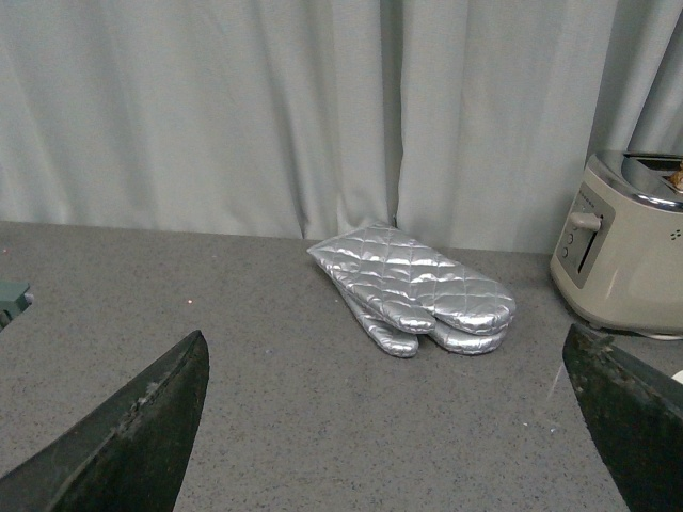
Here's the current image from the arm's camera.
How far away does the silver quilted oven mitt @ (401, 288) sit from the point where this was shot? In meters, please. 0.544m
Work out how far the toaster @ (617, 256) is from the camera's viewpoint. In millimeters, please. 477mm
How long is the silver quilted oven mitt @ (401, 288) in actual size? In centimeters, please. 27.6cm
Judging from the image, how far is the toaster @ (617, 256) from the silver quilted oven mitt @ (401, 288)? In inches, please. 9.7in
